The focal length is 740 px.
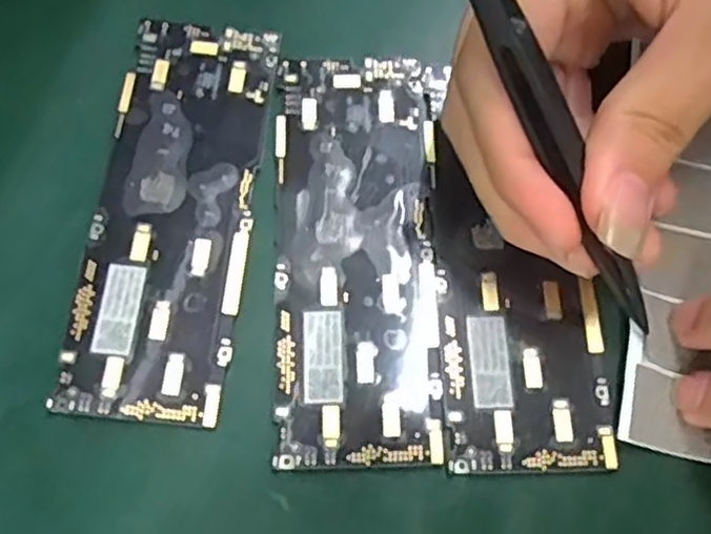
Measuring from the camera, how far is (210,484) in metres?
0.189

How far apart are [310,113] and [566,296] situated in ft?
0.307

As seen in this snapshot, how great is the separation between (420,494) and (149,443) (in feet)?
0.231

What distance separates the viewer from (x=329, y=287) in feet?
0.678

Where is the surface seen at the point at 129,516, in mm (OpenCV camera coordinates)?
(-56, 62, 186)

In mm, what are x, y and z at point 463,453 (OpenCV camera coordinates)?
(28, 48, 192)

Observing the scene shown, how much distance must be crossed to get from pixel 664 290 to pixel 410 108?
9.2 cm

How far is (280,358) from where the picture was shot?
20.0 centimetres

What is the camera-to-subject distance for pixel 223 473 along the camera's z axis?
19.0cm

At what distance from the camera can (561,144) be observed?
6.77 inches

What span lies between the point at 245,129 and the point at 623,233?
0.116 metres

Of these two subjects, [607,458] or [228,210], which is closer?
[607,458]

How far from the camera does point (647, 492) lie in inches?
7.53

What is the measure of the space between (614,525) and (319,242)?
0.354ft

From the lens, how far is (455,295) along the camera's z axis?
207mm

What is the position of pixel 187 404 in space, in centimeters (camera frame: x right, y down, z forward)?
(-4.4, 3.6, 19.4)

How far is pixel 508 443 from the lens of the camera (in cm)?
19.3

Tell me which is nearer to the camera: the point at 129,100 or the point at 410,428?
the point at 410,428

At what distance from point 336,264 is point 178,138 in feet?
0.203

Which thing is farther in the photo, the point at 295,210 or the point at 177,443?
the point at 295,210

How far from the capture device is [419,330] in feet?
0.666
